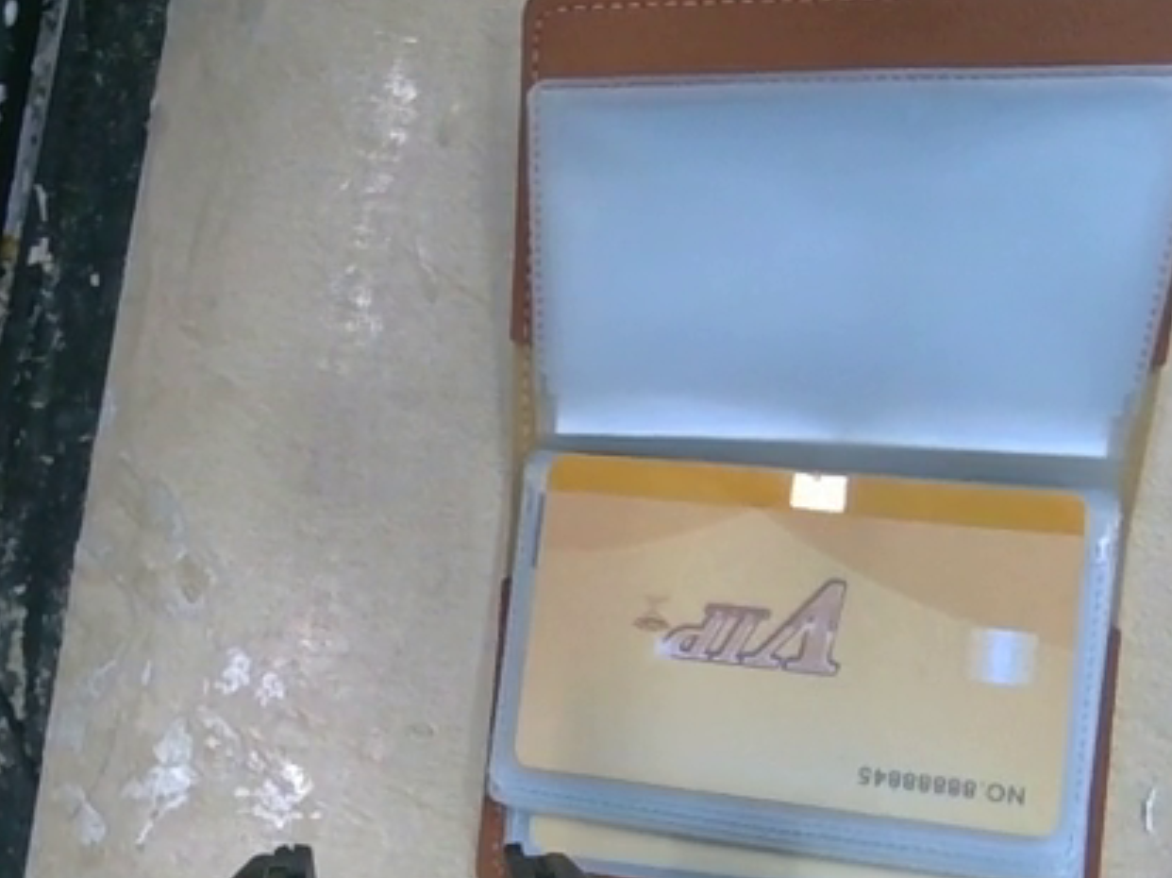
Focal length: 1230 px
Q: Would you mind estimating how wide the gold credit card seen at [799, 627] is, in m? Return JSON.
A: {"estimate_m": 0.054}
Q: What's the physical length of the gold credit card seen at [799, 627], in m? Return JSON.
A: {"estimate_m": 0.086}
